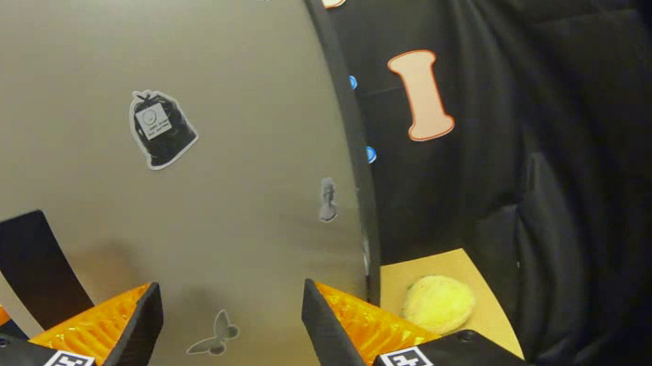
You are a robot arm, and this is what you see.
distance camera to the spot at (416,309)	0.59 metres.
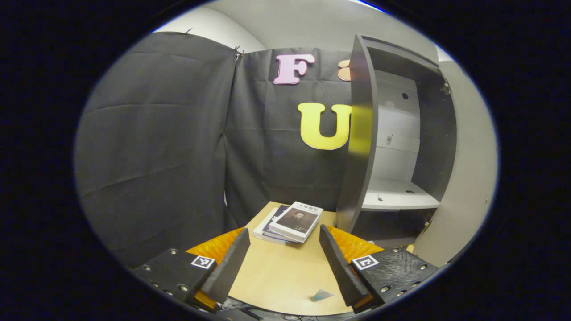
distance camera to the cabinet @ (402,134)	0.51 metres.
